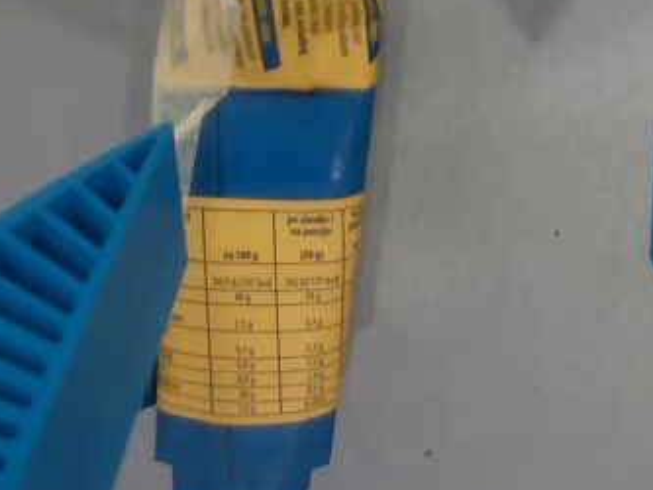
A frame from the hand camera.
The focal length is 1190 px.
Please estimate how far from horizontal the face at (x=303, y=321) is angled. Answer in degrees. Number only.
8
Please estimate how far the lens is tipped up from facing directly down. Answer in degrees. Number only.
28
